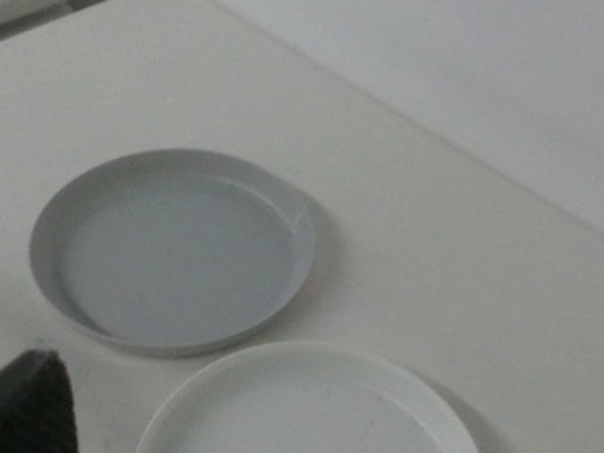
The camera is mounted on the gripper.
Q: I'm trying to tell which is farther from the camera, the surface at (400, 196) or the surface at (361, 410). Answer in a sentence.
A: The surface at (400, 196) is farther.
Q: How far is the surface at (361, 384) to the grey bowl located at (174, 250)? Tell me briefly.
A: Roughly 15.8cm in a straight line.
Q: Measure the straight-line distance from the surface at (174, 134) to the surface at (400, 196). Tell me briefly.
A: About 17.9cm apart.
